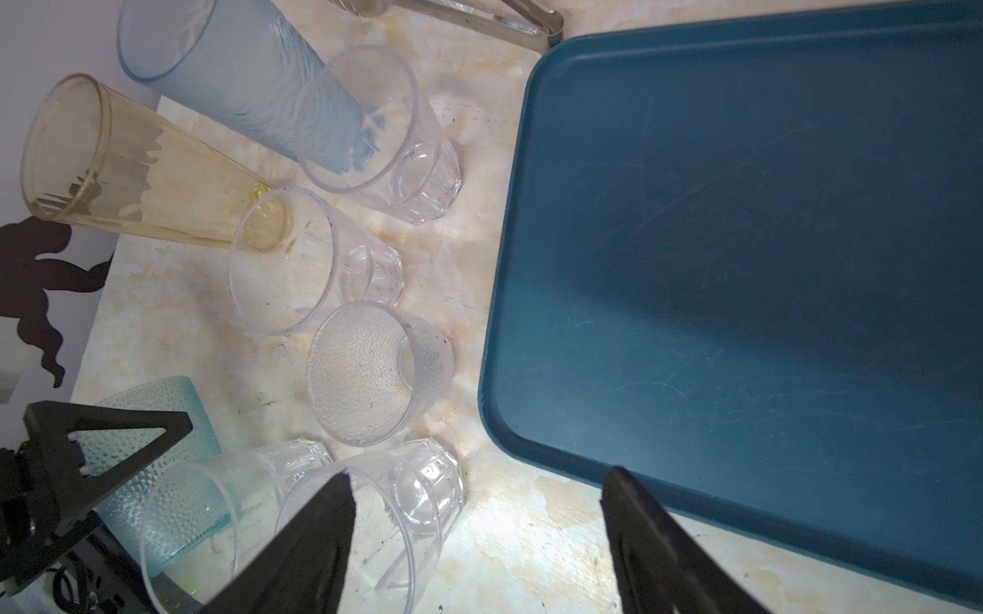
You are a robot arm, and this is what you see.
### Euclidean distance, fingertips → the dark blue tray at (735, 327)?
The dark blue tray is located 18.1 centimetres from the end effector's fingertips.

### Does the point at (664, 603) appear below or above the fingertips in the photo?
In the photo, the point at (664, 603) is below the fingertips.

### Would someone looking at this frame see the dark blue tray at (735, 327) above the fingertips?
Yes.

